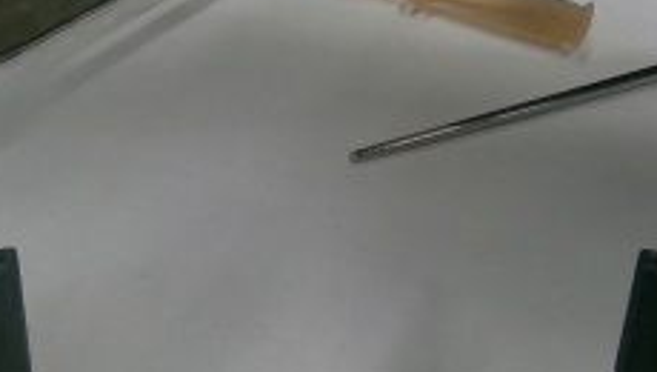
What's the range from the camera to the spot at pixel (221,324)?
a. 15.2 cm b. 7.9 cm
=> a
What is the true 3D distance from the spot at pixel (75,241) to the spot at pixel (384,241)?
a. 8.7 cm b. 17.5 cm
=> a
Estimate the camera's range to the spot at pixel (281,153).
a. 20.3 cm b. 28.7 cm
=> a
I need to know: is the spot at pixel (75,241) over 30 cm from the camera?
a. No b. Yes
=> a
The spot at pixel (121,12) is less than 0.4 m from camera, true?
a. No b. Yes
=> b
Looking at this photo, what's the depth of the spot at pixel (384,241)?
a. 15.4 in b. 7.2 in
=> b
